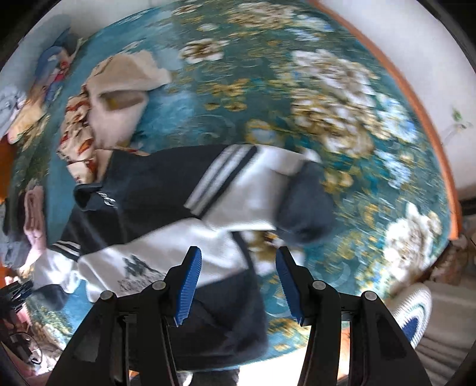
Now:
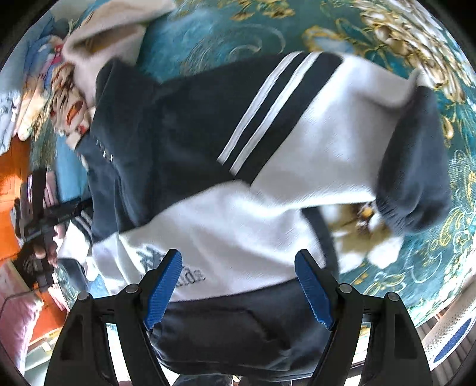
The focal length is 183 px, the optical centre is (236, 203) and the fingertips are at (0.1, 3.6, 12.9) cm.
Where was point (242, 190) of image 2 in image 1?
[196, 222]
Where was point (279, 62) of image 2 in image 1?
[222, 151]
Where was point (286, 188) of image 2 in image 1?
[223, 221]
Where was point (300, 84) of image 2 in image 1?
[233, 165]
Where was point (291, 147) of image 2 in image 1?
[227, 198]
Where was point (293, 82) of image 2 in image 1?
[229, 163]
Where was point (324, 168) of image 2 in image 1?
[245, 210]
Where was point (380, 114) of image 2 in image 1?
[281, 179]
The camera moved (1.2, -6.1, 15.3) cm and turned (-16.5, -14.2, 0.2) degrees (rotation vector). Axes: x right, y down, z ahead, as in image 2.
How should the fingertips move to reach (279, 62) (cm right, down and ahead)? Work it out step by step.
Same point in image 1: (222, 151)
Lens distortion: too large to triangulate
Depth ≈ 12.9 cm
Right of the camera ≈ 3.9 cm
Down from the camera ≈ -13.2 cm
From the fingertips = (right, down, depth) − fingertips = (3.9, -13.2, 12.9) − (0.1, 3.6, 12.9) = (3.8, -16.8, 0.0) cm
If I closed now, would that point be between the fingertips? no
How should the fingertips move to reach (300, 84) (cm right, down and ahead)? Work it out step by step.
Same point in image 1: (233, 165)
Lens distortion: too large to triangulate
Depth ≈ 12.7 cm
Right of the camera ≈ 5.5 cm
Down from the camera ≈ -10.4 cm
From the fingertips = (right, down, depth) − fingertips = (5.5, -10.4, 12.7) − (0.1, 3.6, 12.9) = (5.4, -14.0, -0.2) cm
If I closed now, would that point be between the fingertips? no
